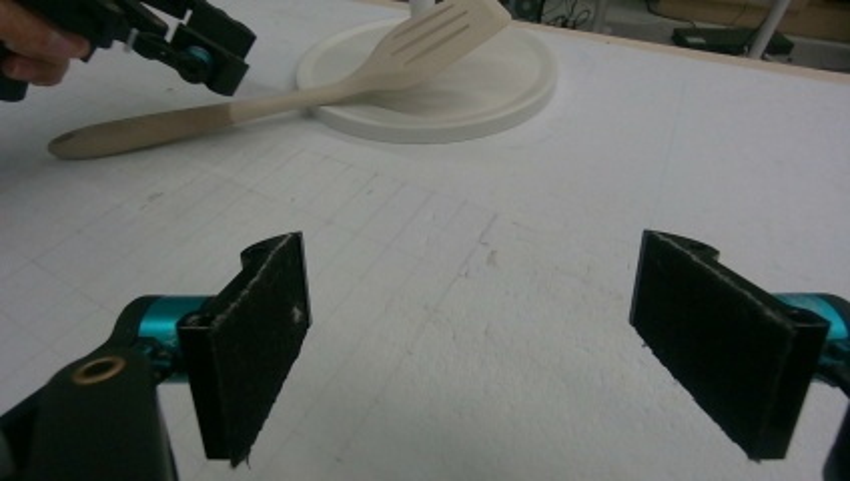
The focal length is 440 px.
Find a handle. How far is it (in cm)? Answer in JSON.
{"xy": [113, 137], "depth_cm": 27.9}
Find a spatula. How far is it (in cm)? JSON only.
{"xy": [432, 39], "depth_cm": 28.1}
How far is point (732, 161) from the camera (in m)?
0.26
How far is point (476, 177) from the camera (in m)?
0.26
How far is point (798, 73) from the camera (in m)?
0.34
